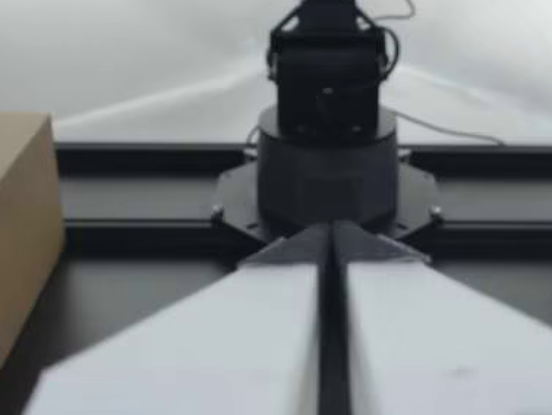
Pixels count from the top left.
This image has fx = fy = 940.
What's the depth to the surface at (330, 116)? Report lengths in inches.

29.3 inches

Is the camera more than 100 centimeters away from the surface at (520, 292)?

no

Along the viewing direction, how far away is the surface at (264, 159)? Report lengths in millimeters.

794 millimeters

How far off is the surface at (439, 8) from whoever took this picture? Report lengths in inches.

39.7 inches

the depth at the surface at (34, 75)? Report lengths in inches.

39.7 inches

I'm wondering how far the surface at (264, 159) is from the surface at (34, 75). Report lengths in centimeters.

34.1 centimeters

